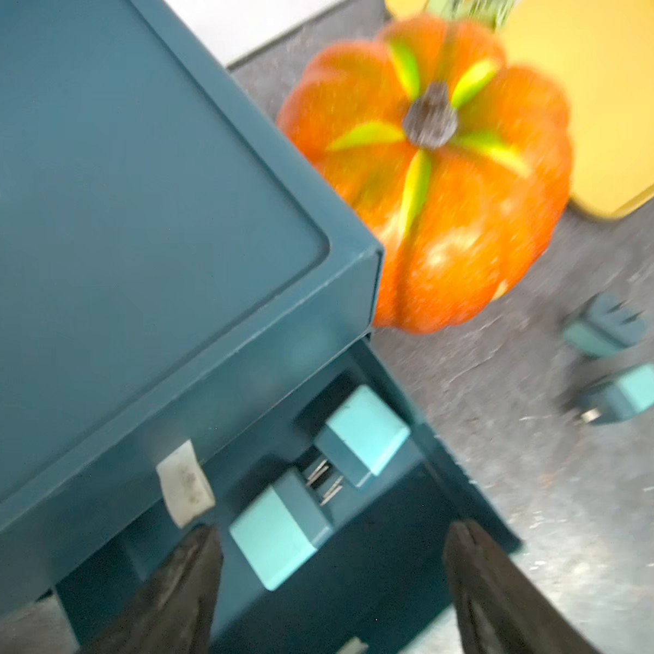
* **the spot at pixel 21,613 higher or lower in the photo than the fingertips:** lower
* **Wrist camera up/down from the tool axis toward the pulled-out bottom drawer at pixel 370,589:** down
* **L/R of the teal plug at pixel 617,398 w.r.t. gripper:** right
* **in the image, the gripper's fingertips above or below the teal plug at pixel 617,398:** below
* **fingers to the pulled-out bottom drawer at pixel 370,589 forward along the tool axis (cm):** 6
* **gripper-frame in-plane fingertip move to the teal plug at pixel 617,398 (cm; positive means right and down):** [+21, +8]
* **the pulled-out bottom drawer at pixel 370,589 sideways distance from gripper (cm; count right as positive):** +2
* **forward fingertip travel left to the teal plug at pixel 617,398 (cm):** 16
